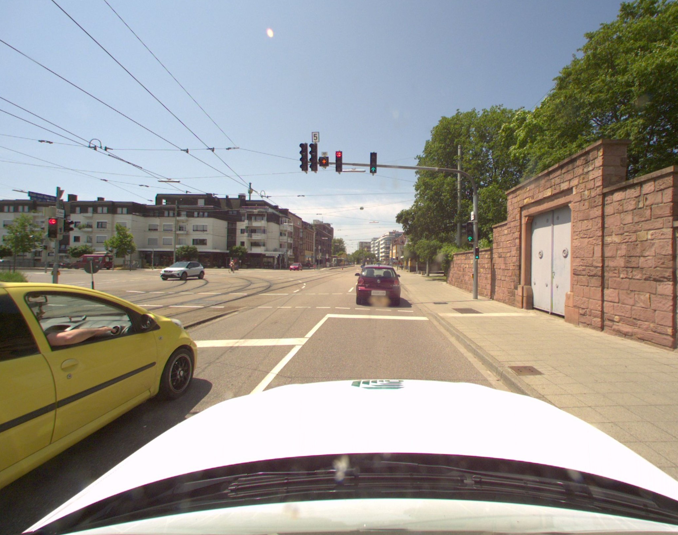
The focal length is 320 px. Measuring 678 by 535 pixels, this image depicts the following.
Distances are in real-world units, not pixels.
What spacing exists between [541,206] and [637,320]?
4312mm

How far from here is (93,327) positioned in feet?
11.4

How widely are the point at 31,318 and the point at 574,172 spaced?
9.06m

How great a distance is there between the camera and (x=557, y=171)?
7.51 meters

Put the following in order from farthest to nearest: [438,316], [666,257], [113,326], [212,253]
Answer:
[212,253] → [438,316] → [666,257] → [113,326]

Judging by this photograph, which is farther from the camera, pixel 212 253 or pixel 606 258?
pixel 212 253

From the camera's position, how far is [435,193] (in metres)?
21.9

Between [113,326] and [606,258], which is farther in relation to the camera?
[606,258]

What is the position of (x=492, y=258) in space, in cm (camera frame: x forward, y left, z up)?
(1240, -627, 36)

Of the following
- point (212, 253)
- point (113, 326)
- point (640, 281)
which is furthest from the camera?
point (212, 253)

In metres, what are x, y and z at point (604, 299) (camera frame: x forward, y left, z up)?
(5.90, -5.33, -0.64)

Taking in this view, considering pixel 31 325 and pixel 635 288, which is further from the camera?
pixel 635 288

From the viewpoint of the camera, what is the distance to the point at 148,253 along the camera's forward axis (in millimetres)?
66817

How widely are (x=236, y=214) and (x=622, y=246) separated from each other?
240 feet

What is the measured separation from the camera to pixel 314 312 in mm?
9851

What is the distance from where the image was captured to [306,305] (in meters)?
11.3

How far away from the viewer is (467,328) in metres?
6.80

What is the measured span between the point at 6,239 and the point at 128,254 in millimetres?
18852

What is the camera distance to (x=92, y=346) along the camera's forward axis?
283cm

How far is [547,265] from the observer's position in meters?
8.55

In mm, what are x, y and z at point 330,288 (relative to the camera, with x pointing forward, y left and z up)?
(19209, 418, -1232)

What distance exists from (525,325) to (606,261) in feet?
6.80

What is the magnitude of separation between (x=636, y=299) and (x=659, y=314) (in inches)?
19.1
